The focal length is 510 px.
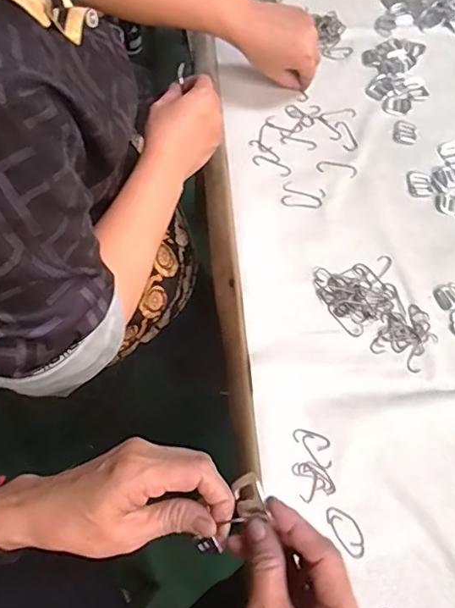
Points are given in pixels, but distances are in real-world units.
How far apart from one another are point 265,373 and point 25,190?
0.989 feet

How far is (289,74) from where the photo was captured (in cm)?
62.9

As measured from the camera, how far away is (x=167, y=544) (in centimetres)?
108.3

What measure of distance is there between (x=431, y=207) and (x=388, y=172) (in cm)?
6.4

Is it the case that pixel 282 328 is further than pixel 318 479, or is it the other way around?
pixel 282 328

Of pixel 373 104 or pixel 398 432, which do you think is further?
pixel 373 104

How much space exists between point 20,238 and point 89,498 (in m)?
0.149

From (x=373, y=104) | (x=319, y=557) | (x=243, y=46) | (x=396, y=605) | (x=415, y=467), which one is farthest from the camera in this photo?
(x=373, y=104)

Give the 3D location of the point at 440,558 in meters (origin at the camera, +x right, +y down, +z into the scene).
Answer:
(0.178, 0.213, 0.440)

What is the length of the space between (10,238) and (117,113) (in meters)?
0.141

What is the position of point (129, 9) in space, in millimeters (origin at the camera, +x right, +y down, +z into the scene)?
(-106, -318, 550)

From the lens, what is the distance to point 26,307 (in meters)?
0.303

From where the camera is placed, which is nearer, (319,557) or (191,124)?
(319,557)

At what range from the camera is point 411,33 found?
706 millimetres

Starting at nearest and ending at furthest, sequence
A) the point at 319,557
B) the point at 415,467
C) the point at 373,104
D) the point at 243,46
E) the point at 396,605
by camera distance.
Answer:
1. the point at 319,557
2. the point at 396,605
3. the point at 415,467
4. the point at 243,46
5. the point at 373,104

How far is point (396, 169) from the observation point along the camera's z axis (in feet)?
1.987

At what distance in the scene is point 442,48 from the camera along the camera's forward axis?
699mm

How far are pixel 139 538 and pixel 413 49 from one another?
26.98 inches

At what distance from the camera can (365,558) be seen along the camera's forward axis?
435mm

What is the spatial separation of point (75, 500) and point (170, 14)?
499mm

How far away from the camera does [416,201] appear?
59.0cm

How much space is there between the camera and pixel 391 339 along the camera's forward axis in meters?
0.517

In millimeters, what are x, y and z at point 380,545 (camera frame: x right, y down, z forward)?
(129, 203, 440)
